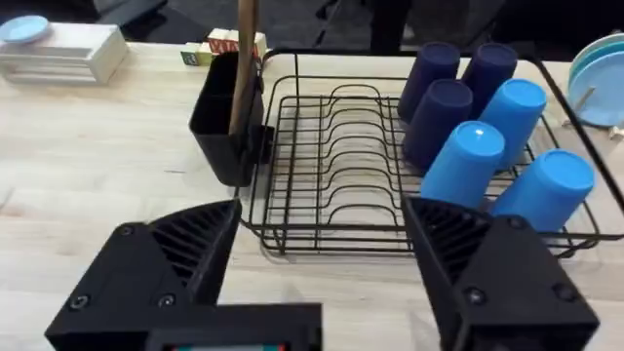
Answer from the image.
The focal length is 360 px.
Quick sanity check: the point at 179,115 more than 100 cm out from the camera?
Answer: No
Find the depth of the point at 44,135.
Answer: 55.6 cm
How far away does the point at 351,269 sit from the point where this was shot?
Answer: 41.6 cm
